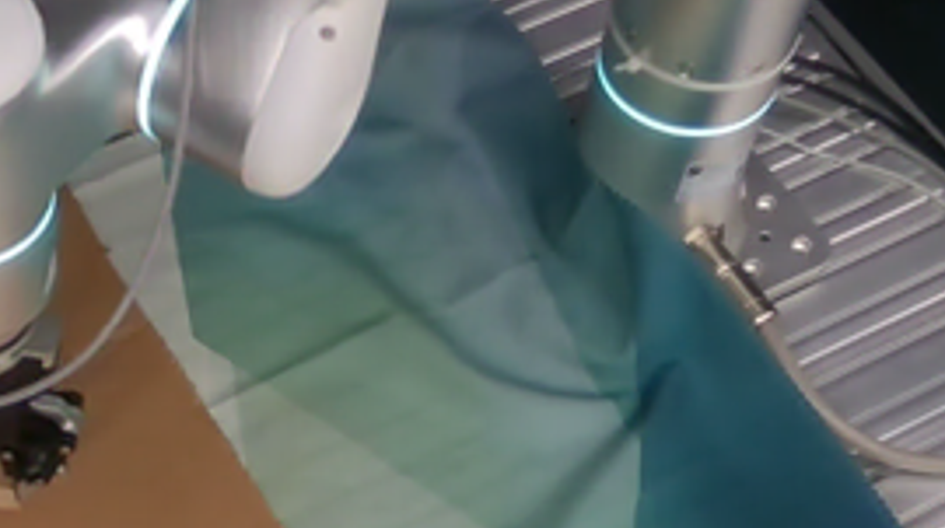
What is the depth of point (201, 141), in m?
0.783
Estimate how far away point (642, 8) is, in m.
1.029
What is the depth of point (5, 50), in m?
0.685
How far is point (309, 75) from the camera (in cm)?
74.5
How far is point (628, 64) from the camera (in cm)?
106.9
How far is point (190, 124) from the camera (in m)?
0.777
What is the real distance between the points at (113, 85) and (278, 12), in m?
0.087
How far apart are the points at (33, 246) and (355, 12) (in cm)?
20.2
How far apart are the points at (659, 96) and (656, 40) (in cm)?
4.5
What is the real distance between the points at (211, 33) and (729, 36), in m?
0.414
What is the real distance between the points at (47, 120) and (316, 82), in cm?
12.6
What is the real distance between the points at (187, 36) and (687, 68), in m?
0.422
